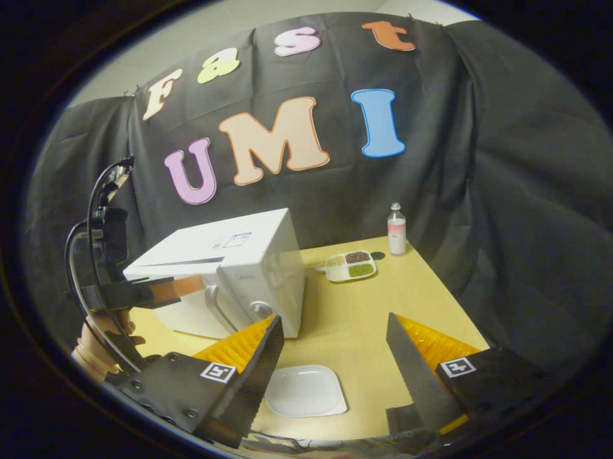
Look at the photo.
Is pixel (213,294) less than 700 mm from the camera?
yes
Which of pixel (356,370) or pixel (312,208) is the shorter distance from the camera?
pixel (356,370)
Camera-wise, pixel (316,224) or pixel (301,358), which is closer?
pixel (301,358)
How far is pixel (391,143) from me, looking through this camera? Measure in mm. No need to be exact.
614 mm
